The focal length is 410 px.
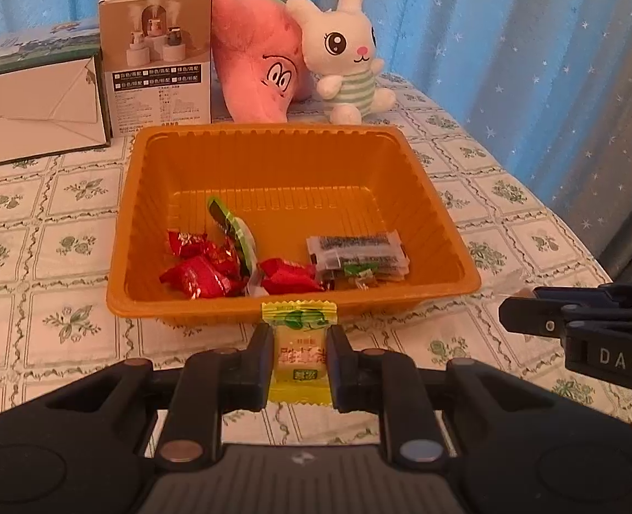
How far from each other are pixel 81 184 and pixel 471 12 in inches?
30.35

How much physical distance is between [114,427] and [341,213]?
0.37 metres

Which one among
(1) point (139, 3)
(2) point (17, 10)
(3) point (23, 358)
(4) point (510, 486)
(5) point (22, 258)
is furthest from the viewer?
(2) point (17, 10)

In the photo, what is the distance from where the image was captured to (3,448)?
5.0 centimetres

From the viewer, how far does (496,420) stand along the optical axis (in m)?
0.07

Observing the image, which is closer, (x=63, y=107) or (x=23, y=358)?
(x=23, y=358)

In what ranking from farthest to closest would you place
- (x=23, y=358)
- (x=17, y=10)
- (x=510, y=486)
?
(x=17, y=10) > (x=23, y=358) > (x=510, y=486)

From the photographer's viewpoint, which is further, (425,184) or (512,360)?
(425,184)

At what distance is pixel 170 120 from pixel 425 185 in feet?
1.09

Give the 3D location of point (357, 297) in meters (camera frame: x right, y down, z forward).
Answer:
(0.028, 0.028, 0.279)

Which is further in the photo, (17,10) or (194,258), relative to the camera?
(17,10)

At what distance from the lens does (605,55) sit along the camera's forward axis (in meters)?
0.74

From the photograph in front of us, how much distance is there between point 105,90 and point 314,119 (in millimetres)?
289

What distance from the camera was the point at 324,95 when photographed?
1.650ft

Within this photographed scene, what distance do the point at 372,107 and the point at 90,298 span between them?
0.44m

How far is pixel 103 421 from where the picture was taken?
64 mm

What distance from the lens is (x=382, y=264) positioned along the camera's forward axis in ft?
1.18

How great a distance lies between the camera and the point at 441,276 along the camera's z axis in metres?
0.34

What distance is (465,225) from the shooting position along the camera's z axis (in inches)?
17.42

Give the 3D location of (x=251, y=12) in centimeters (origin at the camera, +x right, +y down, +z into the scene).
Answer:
(-8.0, -30.6, 44.8)

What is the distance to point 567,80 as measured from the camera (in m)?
0.80

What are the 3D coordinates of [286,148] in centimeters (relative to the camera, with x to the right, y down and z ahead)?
(-3.0, -11.0, 40.9)

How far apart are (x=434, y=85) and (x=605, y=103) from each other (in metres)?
0.53
